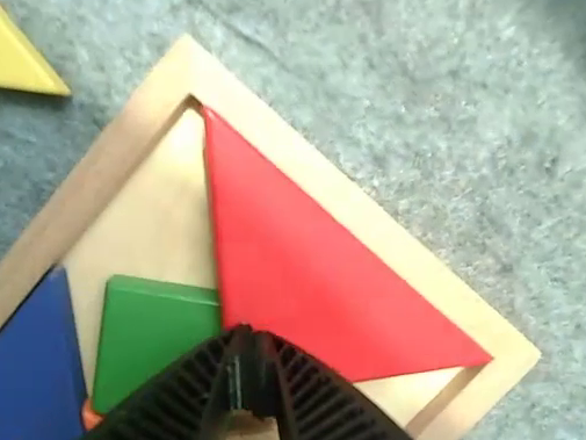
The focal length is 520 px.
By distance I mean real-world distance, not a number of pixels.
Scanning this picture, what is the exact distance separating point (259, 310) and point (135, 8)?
0.078m

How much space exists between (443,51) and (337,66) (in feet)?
0.087

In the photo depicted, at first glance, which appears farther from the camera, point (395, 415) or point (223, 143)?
point (395, 415)

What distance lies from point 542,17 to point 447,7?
0.079 ft

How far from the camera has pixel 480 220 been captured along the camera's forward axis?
0.139 meters

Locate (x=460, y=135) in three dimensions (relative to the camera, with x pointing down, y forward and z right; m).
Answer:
(-0.022, 0.135, 0.043)

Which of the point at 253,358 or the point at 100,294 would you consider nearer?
the point at 253,358

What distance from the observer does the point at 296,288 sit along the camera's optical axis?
129 mm

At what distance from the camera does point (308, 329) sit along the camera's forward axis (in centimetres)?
13.1

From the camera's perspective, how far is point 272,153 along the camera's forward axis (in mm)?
124

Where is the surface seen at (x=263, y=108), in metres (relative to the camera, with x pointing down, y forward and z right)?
(-0.026, 0.123, -0.007)

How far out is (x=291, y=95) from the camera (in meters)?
0.131

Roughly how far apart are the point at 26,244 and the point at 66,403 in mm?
41

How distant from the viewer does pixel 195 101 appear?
12.4 cm

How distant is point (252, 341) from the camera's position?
0.387ft

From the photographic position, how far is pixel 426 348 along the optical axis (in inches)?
5.27

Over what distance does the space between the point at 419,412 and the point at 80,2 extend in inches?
5.34

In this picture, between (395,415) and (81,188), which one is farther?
(395,415)

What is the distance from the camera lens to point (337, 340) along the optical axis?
132mm

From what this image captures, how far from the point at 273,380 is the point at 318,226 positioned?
38mm

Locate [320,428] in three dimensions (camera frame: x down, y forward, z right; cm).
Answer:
(3.6, 8.9, 0.5)
